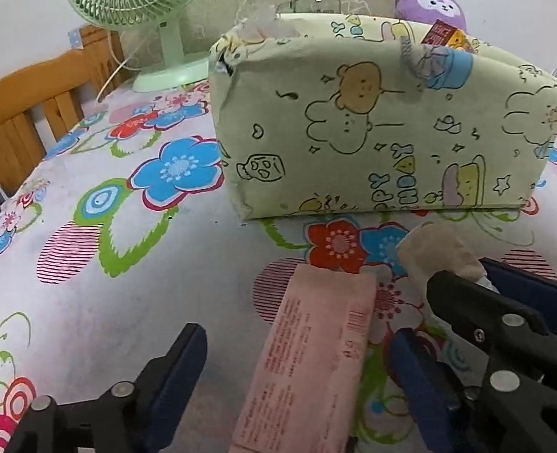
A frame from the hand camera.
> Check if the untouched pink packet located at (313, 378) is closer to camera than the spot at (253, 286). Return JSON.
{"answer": true}
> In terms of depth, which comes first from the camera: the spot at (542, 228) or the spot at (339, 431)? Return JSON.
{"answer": "spot at (339, 431)"}
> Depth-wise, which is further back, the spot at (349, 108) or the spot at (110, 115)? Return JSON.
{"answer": "spot at (110, 115)"}
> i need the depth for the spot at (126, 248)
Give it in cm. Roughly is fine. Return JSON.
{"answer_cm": 17}
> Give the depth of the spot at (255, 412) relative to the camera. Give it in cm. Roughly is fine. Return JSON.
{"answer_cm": 10}
